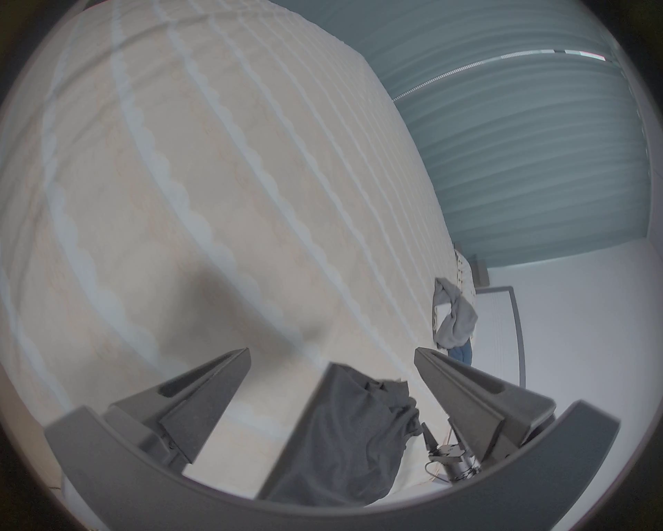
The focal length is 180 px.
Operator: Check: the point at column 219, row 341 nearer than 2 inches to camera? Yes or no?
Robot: no
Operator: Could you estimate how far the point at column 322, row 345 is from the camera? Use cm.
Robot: 17.3 centimeters
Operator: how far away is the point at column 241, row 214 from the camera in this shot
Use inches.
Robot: 5.2 inches
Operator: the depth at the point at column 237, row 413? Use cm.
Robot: 10.1 centimeters
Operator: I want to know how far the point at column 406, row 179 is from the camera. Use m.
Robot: 0.505 meters
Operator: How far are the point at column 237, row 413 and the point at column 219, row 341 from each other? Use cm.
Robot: 5.9 centimeters
